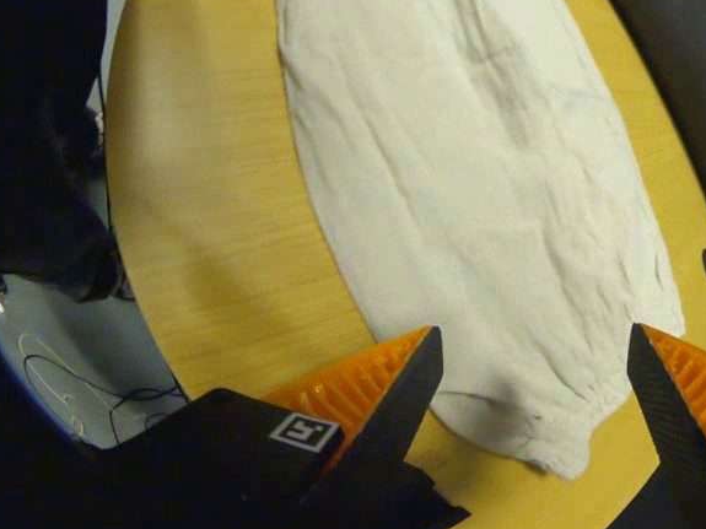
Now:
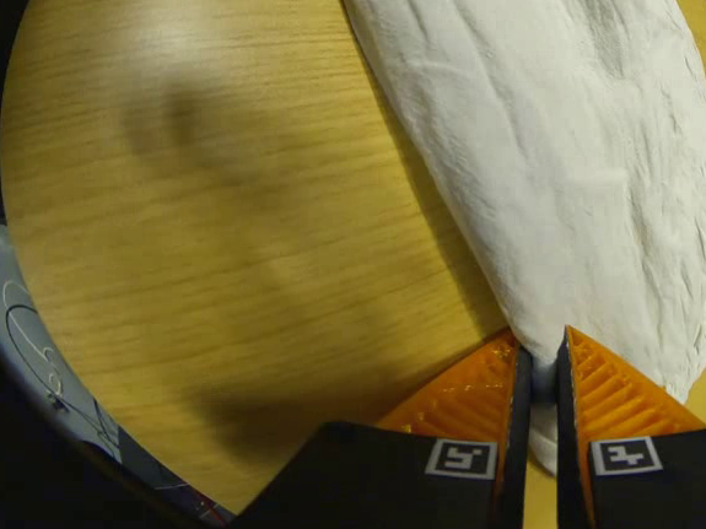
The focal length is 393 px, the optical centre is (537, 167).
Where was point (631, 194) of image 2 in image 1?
[545, 237]
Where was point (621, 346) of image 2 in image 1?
[547, 346]
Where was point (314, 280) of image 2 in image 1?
[328, 294]
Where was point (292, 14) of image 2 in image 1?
[296, 137]
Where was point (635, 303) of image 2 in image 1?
[555, 314]
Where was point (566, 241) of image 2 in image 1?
[487, 269]
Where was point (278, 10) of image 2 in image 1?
[287, 135]
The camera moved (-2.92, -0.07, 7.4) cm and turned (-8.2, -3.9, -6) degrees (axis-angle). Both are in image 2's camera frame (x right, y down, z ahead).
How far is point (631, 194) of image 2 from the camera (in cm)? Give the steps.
In image 1: (545, 237)
Lens distortion: too large to triangulate
Depth ≈ 18.9 cm
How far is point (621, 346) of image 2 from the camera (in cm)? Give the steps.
In image 1: (547, 346)
Lens distortion: too large to triangulate
Depth ≈ 16.5 cm
